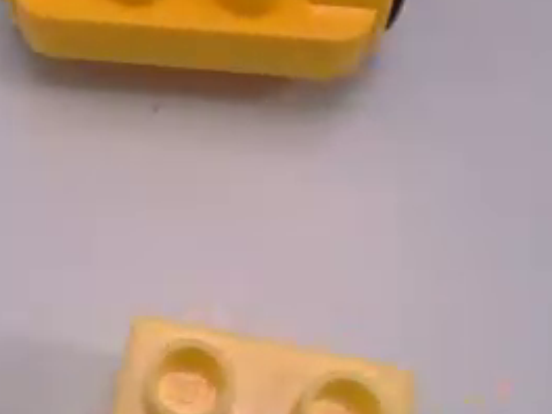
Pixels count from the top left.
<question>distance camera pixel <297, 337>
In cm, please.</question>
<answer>11.5</answer>
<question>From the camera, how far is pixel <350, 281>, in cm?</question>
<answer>12.0</answer>
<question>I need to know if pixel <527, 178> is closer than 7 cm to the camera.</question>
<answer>No.</answer>
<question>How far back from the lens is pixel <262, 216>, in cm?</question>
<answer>12.3</answer>
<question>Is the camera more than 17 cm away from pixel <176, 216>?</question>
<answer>No.</answer>
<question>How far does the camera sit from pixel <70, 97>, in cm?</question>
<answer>12.7</answer>
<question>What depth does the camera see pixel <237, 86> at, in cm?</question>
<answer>13.2</answer>
